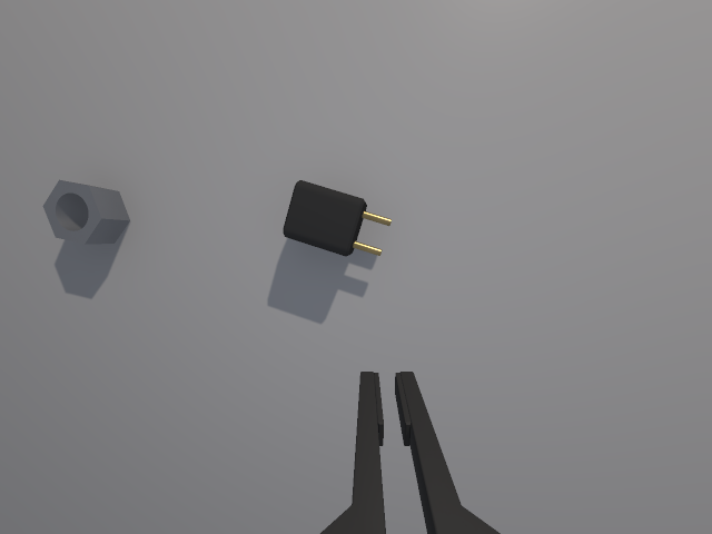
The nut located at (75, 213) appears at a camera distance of 19.3cm.
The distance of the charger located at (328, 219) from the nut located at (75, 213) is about 18.7cm.
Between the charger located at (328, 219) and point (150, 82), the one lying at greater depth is point (150, 82).
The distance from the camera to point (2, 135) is 20.3cm.
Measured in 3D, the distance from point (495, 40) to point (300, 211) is 15.2cm.
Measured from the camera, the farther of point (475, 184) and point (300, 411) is point (300, 411).
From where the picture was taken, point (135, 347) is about 20.8cm away.
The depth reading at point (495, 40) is 15.9cm.
